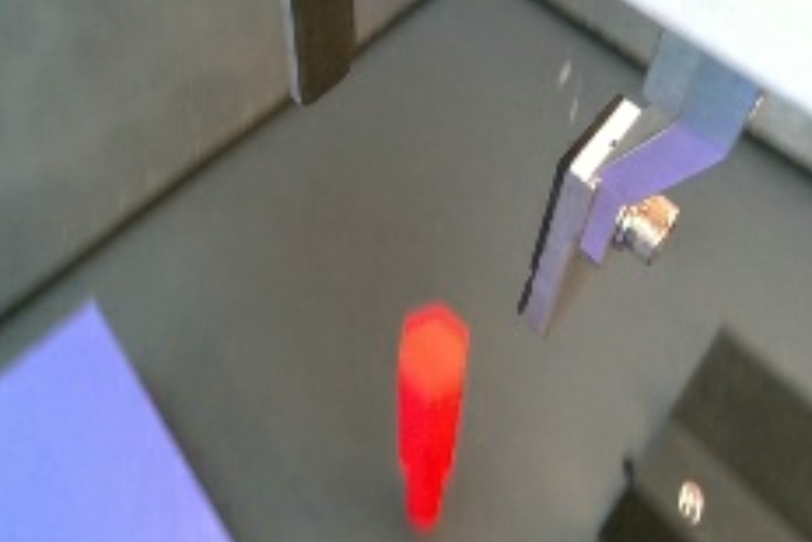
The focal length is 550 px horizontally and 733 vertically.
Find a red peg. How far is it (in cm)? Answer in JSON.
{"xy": [435, 340], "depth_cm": 16.9}
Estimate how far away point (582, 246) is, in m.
0.115
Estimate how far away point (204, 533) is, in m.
0.189
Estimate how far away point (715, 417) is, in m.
0.245
